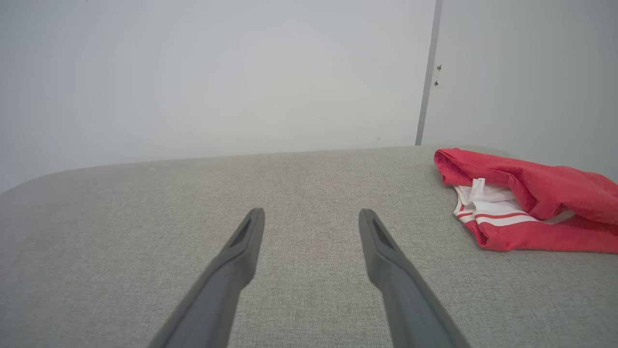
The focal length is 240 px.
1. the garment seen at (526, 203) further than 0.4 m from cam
nope
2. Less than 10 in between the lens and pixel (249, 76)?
nope
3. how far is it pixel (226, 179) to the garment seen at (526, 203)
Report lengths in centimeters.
39 cm
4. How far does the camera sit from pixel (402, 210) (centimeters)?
28 cm
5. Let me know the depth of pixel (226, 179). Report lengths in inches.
15 in
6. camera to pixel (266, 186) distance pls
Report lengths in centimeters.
34 cm
